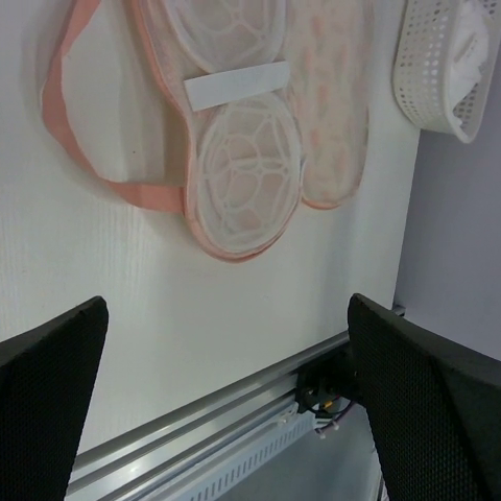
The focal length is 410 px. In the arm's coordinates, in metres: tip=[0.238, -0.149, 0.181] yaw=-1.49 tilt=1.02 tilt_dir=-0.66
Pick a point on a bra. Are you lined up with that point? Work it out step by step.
Bra: at (262, 78)
Going straight down, the gripper lands at: (30, 247)
Gap right in the image ≈ 0.194 m
Gap up in the image ≈ 0.125 m
Image right, in the arm's axes = (cos(yaw), sin(yaw)) = (cos(-1.49), sin(-1.49)) = (0.081, -0.997)
Image up, in the arm's axes = (-sin(yaw), cos(yaw)) = (0.997, 0.081)
Move = gap right * image right + gap up * image up = 0.194 * (0.081, -0.997) + 0.125 * (0.997, 0.081) = (0.140, -0.183) m
Goal = tip + move = (0.238, -0.149) + (0.140, -0.183) = (0.378, -0.332) m
Length of the move = sqrt(0.140^2 + (-0.183)^2) = 0.230 m
Lined up (within 0.02 m)? 0.230 >= 0.02, so no
